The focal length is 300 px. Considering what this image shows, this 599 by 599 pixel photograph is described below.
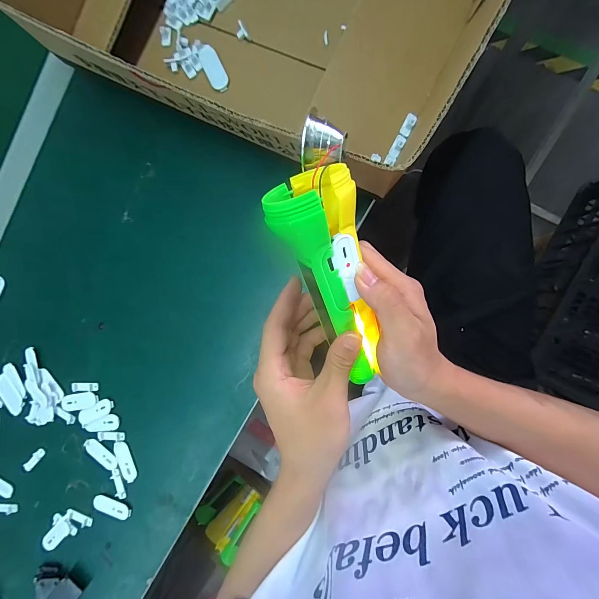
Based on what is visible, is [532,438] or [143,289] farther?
[143,289]

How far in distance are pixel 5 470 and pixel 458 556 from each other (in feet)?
1.826

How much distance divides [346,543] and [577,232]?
685mm

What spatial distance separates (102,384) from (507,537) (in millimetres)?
422

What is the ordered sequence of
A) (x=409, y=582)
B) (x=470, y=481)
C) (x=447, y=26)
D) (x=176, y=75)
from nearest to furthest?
(x=409, y=582)
(x=470, y=481)
(x=447, y=26)
(x=176, y=75)

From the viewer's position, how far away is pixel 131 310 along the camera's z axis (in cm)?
38.8

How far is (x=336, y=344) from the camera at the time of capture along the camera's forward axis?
0.211 meters

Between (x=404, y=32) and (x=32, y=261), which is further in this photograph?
(x=32, y=261)

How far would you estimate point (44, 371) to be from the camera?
391 millimetres

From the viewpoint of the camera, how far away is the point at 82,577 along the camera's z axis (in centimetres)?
39.2

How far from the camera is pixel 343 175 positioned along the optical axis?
17.6 cm

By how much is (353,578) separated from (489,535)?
3.33 inches

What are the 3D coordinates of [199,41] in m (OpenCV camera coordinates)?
(-0.109, -0.282, 0.331)

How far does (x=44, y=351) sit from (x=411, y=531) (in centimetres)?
45.8

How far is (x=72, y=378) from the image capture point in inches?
15.20

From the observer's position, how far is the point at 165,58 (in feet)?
1.097

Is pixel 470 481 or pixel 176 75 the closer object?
pixel 470 481

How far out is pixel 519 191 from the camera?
39.7cm

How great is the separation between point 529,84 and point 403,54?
3.492ft

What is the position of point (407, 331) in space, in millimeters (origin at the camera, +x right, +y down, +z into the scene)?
(69, 20, 193)

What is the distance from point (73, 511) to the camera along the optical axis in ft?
1.289

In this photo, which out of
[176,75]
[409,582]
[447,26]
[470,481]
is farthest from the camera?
[176,75]

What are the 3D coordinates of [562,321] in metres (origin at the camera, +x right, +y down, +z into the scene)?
(0.533, 0.045, 0.609)
